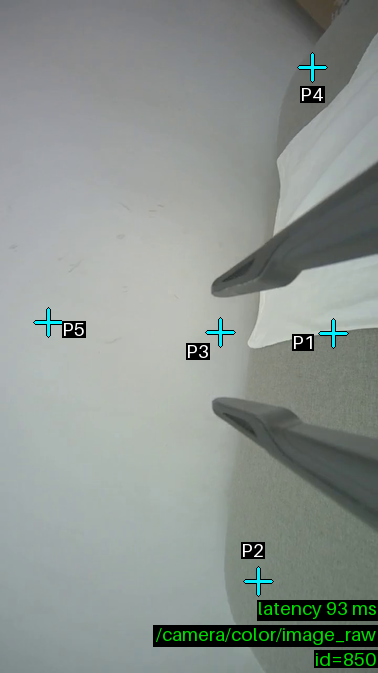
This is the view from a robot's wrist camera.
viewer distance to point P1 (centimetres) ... 29.1
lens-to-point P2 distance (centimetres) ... 32.4
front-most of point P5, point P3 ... point P5
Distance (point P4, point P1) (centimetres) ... 54.0
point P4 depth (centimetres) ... 45.9
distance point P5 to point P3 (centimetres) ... 33.3
